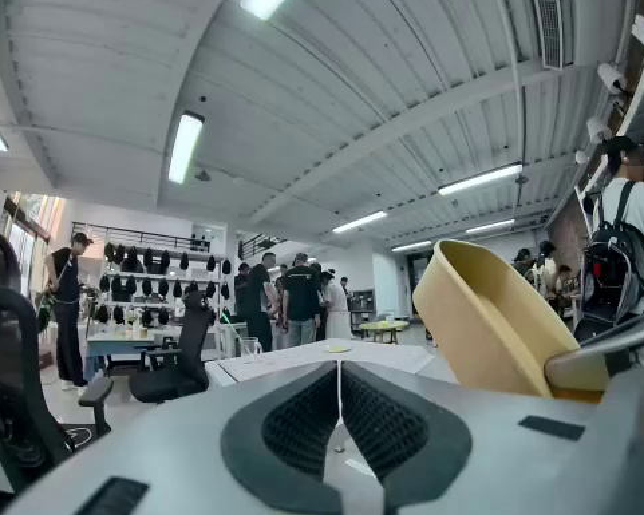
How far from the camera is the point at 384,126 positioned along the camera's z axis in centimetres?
201.6

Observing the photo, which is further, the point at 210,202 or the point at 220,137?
the point at 210,202

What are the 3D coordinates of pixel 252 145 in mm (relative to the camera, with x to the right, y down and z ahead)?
(-896, -1426, 2351)

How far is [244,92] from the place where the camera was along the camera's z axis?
160.3 cm

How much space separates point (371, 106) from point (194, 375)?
9.757 ft

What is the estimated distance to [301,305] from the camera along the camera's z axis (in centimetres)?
244.9

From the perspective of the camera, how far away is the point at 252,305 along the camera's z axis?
2663mm

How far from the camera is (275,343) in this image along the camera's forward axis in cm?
301.9

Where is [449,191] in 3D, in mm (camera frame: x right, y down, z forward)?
(1913, -1017, 2668)

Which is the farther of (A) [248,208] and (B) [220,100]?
(A) [248,208]

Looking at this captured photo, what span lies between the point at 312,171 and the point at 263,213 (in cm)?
158.5

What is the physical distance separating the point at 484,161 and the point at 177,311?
536.4 centimetres

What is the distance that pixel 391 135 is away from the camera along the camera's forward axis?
6.571 feet

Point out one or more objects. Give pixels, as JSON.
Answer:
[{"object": "container", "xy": [489, 320]}]

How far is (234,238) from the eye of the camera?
4.182 metres

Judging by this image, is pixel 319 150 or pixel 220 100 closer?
pixel 220 100

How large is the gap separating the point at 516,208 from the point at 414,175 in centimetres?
343.8

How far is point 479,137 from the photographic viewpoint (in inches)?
79.08
